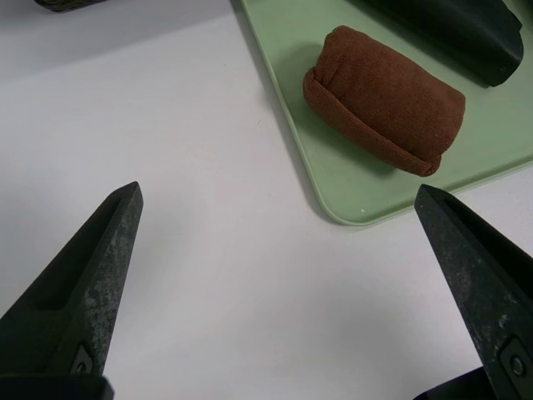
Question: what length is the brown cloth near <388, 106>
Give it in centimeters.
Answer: about 11 centimetres

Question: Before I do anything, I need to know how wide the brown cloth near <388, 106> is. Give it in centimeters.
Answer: about 7 centimetres

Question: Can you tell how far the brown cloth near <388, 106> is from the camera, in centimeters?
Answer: about 26 centimetres

